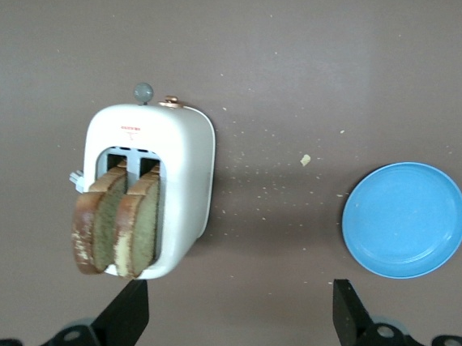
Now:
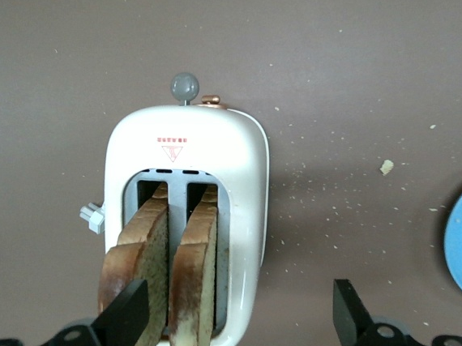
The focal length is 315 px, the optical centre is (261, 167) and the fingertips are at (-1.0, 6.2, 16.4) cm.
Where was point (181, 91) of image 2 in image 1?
[140, 96]
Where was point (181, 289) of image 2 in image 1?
[121, 218]
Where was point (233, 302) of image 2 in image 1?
[166, 241]
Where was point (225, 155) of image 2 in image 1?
[166, 141]
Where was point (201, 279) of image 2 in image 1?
[135, 214]
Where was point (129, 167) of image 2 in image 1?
[101, 144]
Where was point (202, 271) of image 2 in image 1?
[137, 210]
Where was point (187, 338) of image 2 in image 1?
[124, 248]
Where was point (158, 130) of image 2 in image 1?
[122, 120]
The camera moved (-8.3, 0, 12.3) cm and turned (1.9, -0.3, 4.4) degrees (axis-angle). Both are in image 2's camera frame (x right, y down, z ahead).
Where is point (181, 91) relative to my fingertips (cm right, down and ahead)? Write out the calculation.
Match in image 1: (140, 96)
Lens distortion: small
Without the rotation = (140, 96) rotated by (-1.9, 0.3, -4.4) degrees = (138, 116)
Parallax in x = 138 - 181 = -43 px
Pixels from centre = 138 - 261 = -123 px
Depth = (focal length * move right - pixels from centre * move ahead) / parallax = (315 * (-8.3) - (-123) * 12.3) / (-43) = (-2614.5 - (-1512.9)) / (-43) = -1101.6 / (-43) = 25.6 cm
Right of the camera = (x - centre x) * depth / focal length = (181 - 261) * 25.6 / 315 = -6.5 cm
Down from the camera = (y - centre y) * depth / focal length = (91 - 167) * 25.6 / 315 = -6.2 cm
Offset = (right, down, depth) - fingertips = (-6.5, -6.2, 25.6) - (-1.0, 6.2, 16.4) = (-5.5, -12.4, 9.2) cm
Between the fingers? no
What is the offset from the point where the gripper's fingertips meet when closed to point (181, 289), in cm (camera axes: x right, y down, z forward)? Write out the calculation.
Match in image 1: (121, 218)
Lens distortion: small
Without the rotation = (121, 218) rotated by (-1.9, 0.3, -4.4) degrees = (127, 239)
Parallax in x = 127 - 181 = -54 px
Pixels from centre = 127 - 261 = -134 px
Depth = (focal length * move right - pixels from centre * move ahead) / parallax = (315 * (-8.3) - (-134) * 12.3) / (-54) = (-2614.5 - (-1648.2)) / (-54) = -966.3 / (-54) = 17.9 cm
Right of the camera = (x - centre x) * depth / focal length = (181 - 261) * 17.9 / 315 = -4.5 cm
Down from the camera = (y - centre y) * depth / focal length = (289 - 167) * 17.9 / 315 = 6.9 cm
Offset = (right, down, depth) - fingertips = (-4.5, 6.9, 17.9) - (-1.0, 6.2, 16.4) = (-3.5, 0.7, 1.5) cm
Between the fingers? maybe
